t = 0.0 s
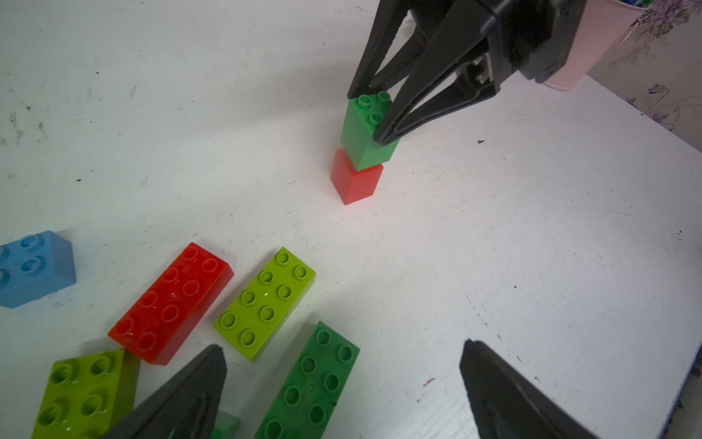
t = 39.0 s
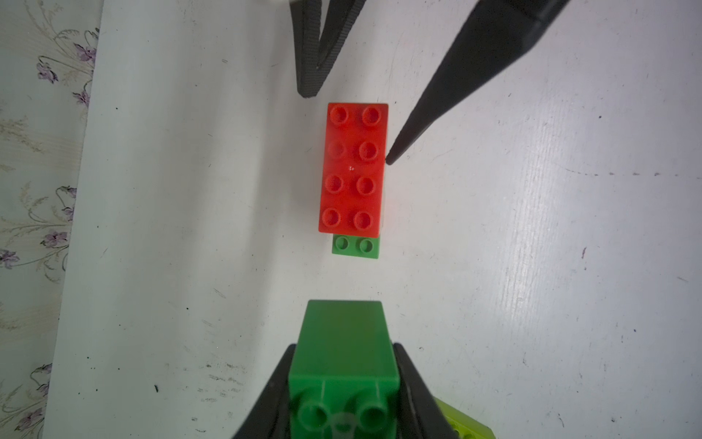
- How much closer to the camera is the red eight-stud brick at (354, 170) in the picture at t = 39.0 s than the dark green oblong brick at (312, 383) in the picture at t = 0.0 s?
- 0.025 m
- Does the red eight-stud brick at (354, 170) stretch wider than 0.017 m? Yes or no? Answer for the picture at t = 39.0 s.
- yes
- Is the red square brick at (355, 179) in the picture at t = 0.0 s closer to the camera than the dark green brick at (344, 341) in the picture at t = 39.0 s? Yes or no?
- no
